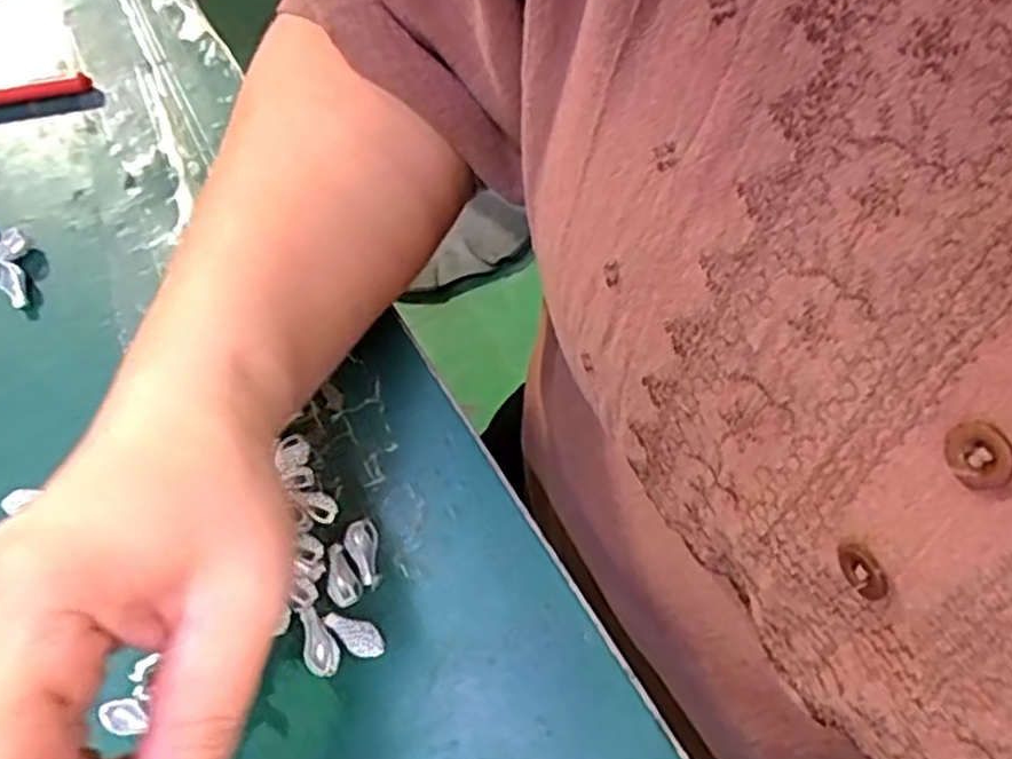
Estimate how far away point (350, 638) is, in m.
0.257
